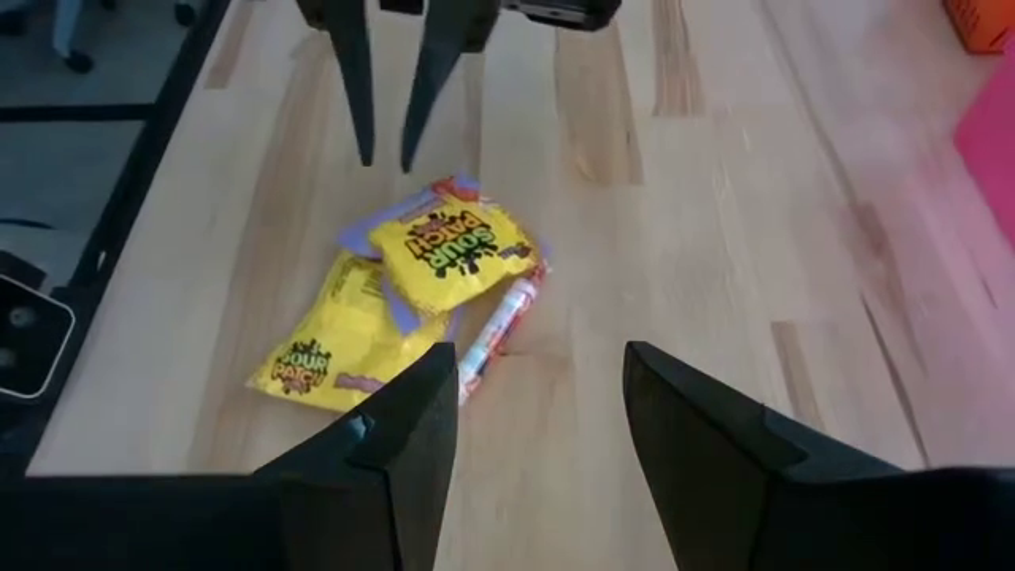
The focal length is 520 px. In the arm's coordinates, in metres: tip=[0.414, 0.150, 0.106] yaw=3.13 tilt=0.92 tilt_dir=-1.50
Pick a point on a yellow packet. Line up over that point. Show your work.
Yellow packet: pixel (455, 245)
Spot straight below the gripper: (561, 474)
Gap right in the image ≈ -0.042 m
Gap up in the image ≈ 0.094 m
Image right, in the arm's axes = (cos(yaw), sin(yaw)) = (cos(3.13), sin(3.13)) = (-1.000, 0.012)
Image up, in the arm's axes = (-sin(yaw), cos(yaw)) = (-0.012, -1.000)
Move = gap right × image right + gap up × image up = -0.042 × (-1.000, 0.012) + 0.094 × (-0.012, -1.000) = (0.041, -0.095) m
Goal = tip + move = (0.414, 0.150) + (0.041, -0.095) = (0.455, 0.055) m
Length of the move = √(0.041² + (-0.095)²) = 0.103 m
Lined up already (within 0.02 m)? 0.103 ≥ 0.02, so no
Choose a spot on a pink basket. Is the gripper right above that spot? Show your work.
Pink basket: pixel (985, 135)
Spot straight below the gripper: (561, 474)
Gap right in the image ≈ 0.214 m
Gap up in the image ≈ 0.150 m
Image right, in the arm's axes = (cos(yaw), sin(yaw)) = (cos(3.13), sin(3.13)) = (-1.000, 0.012)
Image up, in the arm's axes = (-sin(yaw), cos(yaw)) = (-0.012, -1.000)
Move = gap right × image right + gap up × image up = 0.214 × (-1.000, 0.012) + 0.150 × (-0.012, -1.000) = (-0.216, -0.147) m
Goal = tip + move = (0.414, 0.150) + (-0.216, -0.147) = (0.198, 0.003) m
Length of the move = √((-0.216)² + (-0.147)²) = 0.261 m
Lined up (within 0.02 m)? 0.261 ≥ 0.02, so no
